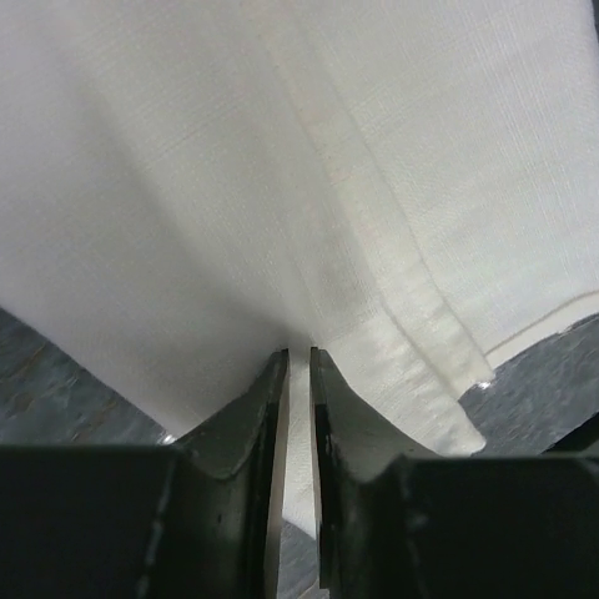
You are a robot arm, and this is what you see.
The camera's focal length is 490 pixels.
quick check: the cloth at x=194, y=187 left or right of the tool tip Answer: That's left.
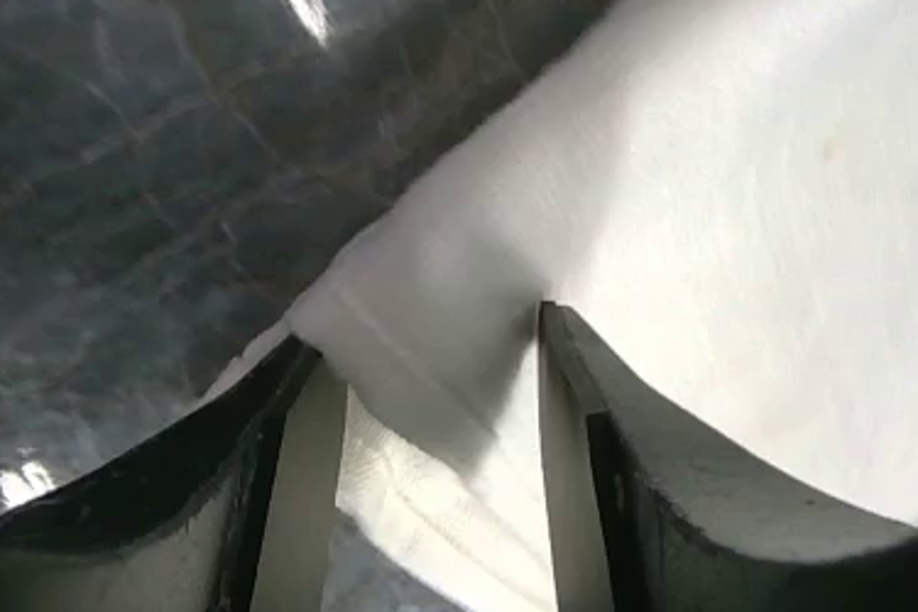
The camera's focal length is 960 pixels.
quick check: the cloth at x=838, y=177 left or right of the tool tip Answer: That's right.
